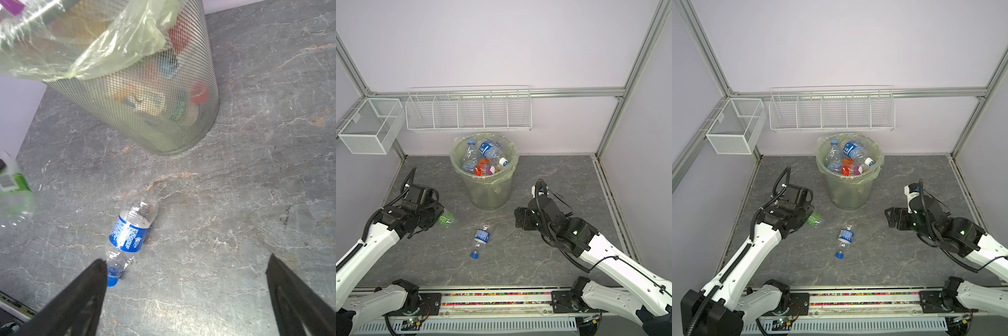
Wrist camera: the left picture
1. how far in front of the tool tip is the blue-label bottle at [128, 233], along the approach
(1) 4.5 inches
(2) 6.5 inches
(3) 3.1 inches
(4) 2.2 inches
2
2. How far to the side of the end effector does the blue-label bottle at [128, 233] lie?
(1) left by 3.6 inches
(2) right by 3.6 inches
1
